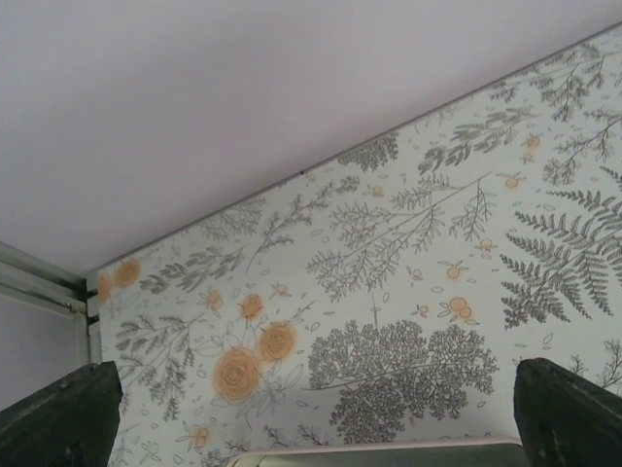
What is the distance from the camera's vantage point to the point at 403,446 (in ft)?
0.740

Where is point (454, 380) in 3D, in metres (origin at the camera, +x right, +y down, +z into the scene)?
(0.097, 0.099, 0.284)

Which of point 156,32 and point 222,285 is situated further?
point 222,285

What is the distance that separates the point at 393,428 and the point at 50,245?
1.112 feet

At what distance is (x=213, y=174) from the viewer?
1.227 ft

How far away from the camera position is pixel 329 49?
30.0 cm

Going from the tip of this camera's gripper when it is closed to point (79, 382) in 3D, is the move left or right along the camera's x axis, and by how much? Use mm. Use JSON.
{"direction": "left", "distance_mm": 46}

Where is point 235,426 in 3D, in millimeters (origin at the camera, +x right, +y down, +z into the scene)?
(-57, 144, 313)

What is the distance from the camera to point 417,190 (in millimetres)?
353

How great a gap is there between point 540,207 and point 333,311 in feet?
0.575

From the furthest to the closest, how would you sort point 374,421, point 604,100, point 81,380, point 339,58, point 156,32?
point 604,100 > point 339,58 > point 374,421 > point 156,32 > point 81,380

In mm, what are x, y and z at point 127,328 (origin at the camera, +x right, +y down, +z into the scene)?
(-166, 86, 379)

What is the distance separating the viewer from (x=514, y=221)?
1.044 feet

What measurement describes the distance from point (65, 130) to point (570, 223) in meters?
0.365

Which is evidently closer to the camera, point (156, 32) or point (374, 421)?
point (156, 32)

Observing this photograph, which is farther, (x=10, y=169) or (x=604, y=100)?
(x=604, y=100)

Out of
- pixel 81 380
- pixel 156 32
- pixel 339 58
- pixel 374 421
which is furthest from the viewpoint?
pixel 339 58

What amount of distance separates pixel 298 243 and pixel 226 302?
0.079 m

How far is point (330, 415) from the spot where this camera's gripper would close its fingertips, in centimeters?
22.3

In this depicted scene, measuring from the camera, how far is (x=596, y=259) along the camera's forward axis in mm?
290

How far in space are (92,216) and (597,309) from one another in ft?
1.312

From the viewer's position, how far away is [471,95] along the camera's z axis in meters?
0.377

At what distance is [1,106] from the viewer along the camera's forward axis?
0.848ft

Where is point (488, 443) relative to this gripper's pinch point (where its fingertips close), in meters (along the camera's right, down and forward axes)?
(0.090, 0.073, 0.120)

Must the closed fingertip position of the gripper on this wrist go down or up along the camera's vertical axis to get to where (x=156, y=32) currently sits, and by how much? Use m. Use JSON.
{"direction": "up", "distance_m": 0.156}

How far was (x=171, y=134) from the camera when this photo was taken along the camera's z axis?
321 mm

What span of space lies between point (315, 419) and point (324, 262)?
120 mm
